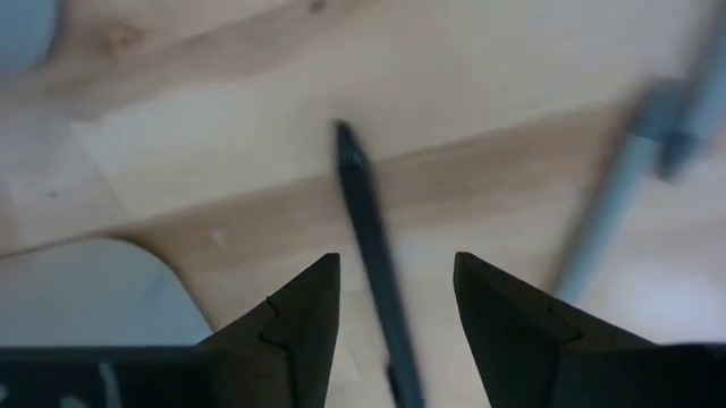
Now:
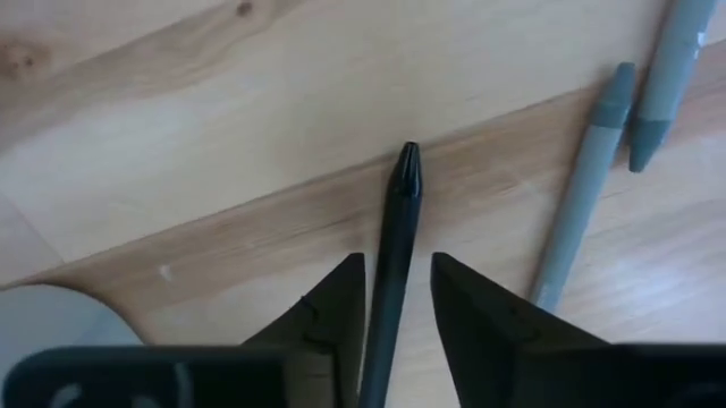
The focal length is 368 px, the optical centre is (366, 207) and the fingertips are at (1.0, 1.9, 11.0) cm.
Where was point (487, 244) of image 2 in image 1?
[511, 240]
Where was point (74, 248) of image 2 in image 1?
[141, 209]
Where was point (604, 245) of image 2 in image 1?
[631, 247]
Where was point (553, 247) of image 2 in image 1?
[580, 245]
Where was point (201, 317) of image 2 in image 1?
[244, 284]
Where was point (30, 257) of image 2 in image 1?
[103, 214]
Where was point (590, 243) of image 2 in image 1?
[618, 244]
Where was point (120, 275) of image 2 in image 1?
[179, 236]
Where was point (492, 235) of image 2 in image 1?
[520, 230]
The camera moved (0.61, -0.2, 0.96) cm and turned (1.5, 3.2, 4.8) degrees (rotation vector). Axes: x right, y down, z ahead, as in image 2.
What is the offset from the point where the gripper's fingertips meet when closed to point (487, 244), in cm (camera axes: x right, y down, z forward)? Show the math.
In image 1: (511, 240)
Lens distortion: small
Corrected for the turn = (511, 240) rotated by (-1.5, -3.2, -4.8) degrees = (491, 238)
Parallax in y = 238 − 244 = -6 px, too small to triangulate
Depth by eye ≈ 11.6 cm
Right of the camera = (x − centre x) × depth / focal length = (487 − 366) × 11.6 / 368 = 3.8 cm
Down from the camera = (y − centre y) × depth / focal length = (244 − 207) × 11.6 / 368 = 1.2 cm
Offset = (right, down, depth) − fingertips = (3.8, 1.2, 11.6) − (1.0, 1.9, 11.0) = (2.8, -0.7, 0.6) cm
Between the fingers? maybe
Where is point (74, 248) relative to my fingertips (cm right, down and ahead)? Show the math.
In image 1: (141, 209)
Lens distortion: small
Corrected for the turn = (141, 209) rotated by (-1.5, -3.2, -4.8) degrees = (113, 239)
Parallax in x = 113 − 74 = 39 px
Pixels from centre = 113 − 366 = -253 px
Depth = (focal length × move right − pixels from centre × move ahead) / parallax = (368 × 0.61 − (-253) × 0.96) / 39 = (224.48 − (-242.88)) / 39 = 467.36 / 39 = 12.0 cm
Right of the camera = (x − centre x) × depth / focal length = (74 − 366) × 12.0 / 368 = -9.5 cm
Down from the camera = (y − centre y) × depth / focal length = (248 − 207) × 12.0 / 368 = 1.3 cm
Offset = (right, down, depth) − fingertips = (-9.5, 1.3, 12.0) − (1.0, 1.9, 11.0) = (-10.5, -0.6, 1.0) cm
Between the fingers? no
